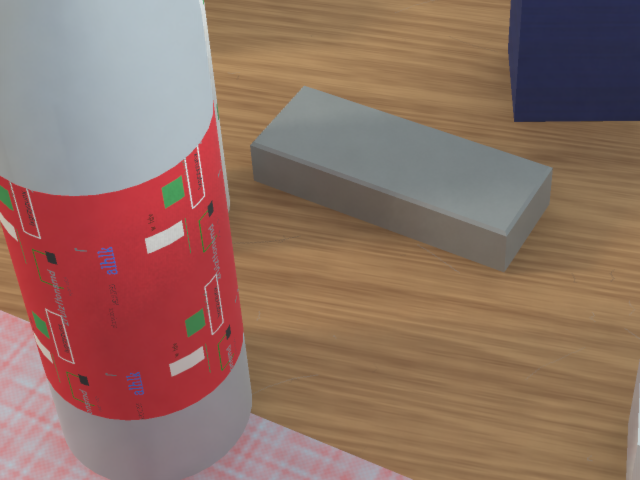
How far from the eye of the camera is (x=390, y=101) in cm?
67.8

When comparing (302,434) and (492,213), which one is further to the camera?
(492,213)

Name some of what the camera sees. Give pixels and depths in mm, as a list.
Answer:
- block (403, 176): 603 mm

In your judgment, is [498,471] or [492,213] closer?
[498,471]

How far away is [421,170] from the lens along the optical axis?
0.605m

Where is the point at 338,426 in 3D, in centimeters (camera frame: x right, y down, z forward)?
(0.7, 7.3, 53.9)

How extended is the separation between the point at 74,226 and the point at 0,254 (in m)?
0.201

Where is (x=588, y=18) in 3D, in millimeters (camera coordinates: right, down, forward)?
(120, -99, 617)

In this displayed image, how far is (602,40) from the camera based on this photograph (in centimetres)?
62.5

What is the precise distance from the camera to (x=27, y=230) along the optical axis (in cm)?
43.5

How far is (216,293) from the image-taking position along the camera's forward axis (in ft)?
1.561

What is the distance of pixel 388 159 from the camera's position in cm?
61.1

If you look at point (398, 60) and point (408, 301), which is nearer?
point (408, 301)

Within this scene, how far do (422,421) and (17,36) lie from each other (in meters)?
0.235

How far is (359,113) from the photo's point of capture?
63.4cm

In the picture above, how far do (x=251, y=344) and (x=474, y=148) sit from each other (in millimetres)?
135

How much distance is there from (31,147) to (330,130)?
240 mm

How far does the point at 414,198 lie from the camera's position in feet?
1.943
